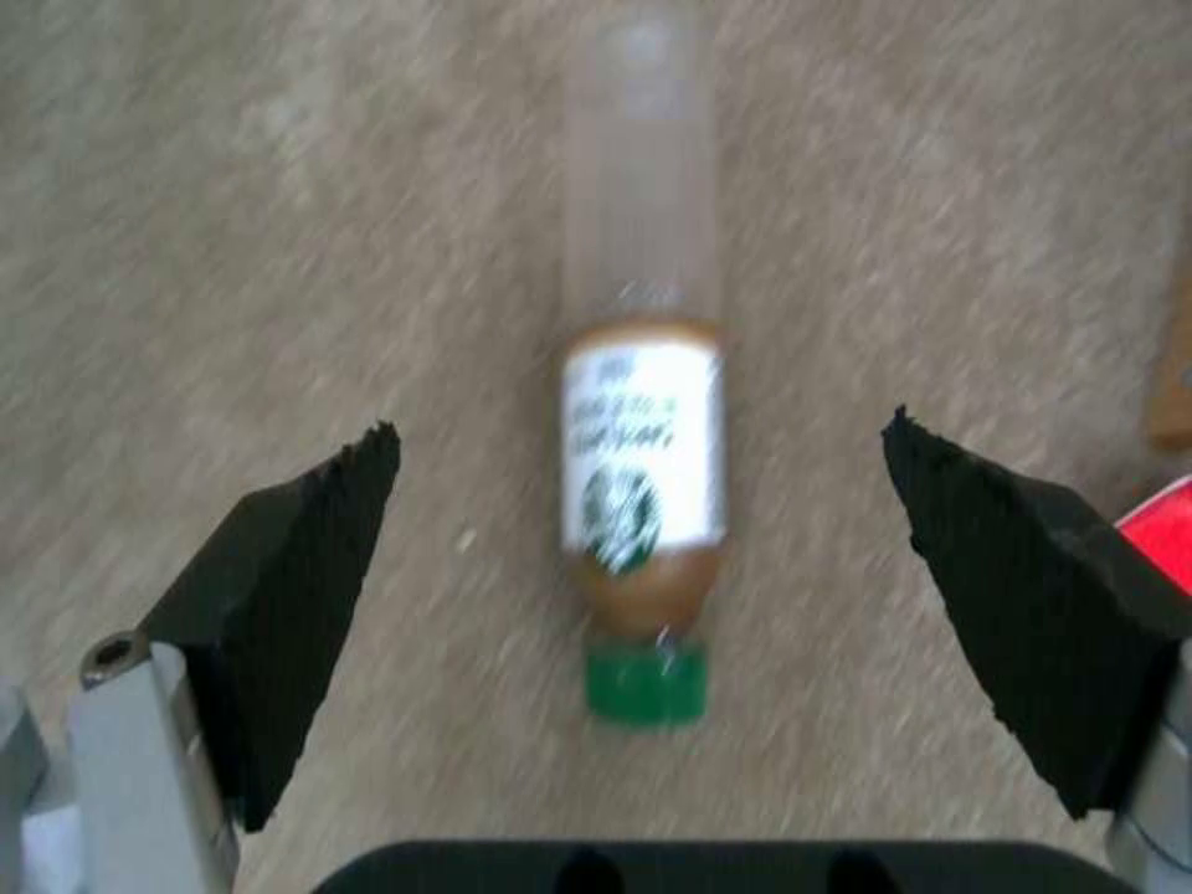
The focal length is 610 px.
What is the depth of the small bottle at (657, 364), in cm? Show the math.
True size ≈ 4.9 cm
Edges: (563, 364), (722, 364)
Size in the image = 722 - 563 = 159 px
Depth = focal length × true size / size in the image = 610 × 4.9 / 159 = 18.8 cm
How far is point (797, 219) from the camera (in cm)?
24.5
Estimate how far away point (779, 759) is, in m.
0.224
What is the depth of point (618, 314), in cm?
18.4
